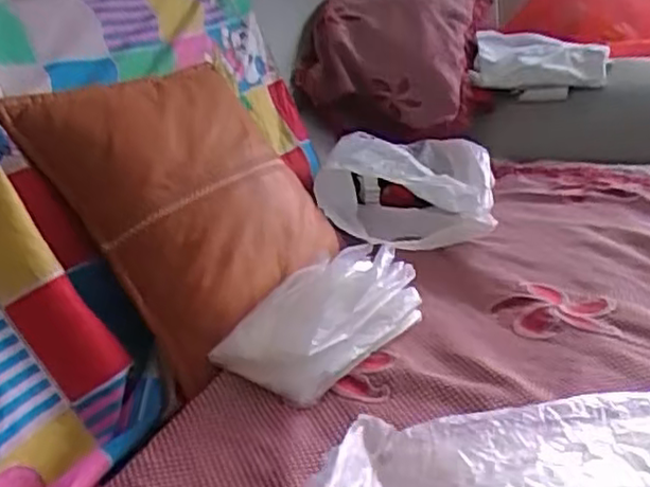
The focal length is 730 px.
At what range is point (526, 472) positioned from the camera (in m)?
0.576

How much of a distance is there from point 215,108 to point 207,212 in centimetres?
20.9

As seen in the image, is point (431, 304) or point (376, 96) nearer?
point (431, 304)

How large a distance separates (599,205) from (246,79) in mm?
609

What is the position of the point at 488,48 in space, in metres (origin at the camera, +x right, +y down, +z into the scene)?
(0.319, -0.383, 1.423)

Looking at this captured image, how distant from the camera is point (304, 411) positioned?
0.769 m

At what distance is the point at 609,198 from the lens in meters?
1.148

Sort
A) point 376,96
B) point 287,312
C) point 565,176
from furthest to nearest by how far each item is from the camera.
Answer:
point 376,96 → point 565,176 → point 287,312

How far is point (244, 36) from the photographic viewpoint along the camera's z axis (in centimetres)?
124.5

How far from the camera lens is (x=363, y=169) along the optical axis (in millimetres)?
1114

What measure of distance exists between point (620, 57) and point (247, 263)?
1044 millimetres

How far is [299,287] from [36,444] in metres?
0.327

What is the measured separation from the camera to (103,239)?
2.671 feet

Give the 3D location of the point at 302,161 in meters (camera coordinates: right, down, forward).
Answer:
(-0.038, -0.142, 1.258)

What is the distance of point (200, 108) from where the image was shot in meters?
0.969

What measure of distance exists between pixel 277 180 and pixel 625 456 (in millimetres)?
567

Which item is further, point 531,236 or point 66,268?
point 531,236

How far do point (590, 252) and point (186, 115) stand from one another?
577 millimetres

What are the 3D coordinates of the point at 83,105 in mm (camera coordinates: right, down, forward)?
(-281, -161, 853)

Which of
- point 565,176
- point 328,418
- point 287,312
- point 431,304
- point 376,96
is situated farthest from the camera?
point 376,96

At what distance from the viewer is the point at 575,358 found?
796 millimetres

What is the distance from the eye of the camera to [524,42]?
1.406 meters

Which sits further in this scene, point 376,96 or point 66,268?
point 376,96
